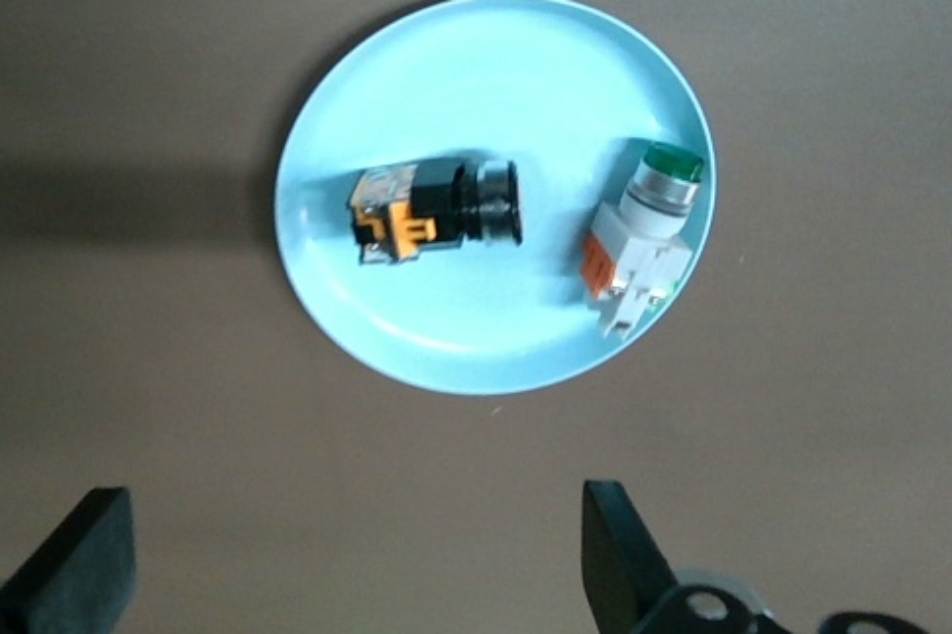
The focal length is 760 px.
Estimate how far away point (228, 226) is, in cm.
33.4
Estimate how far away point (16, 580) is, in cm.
11.6
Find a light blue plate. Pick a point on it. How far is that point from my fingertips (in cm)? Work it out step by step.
Where the fingertips would meet: at (363, 499), depth: about 16.4 cm
Light blue plate: at (536, 81), depth: about 31.0 cm
Forward = object depth - fingertip depth = 31.0 - 16.4 = 14.6 cm
Right of the fingertips: about 6.2 cm
Down from the fingertips: about -11.6 cm
Total distance = sqrt(forward^2 + right^2 + down^2) = sqrt(14.6^2 + 6.2^2 + (-11.6)^2) = 19.7 cm
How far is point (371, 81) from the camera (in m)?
0.306
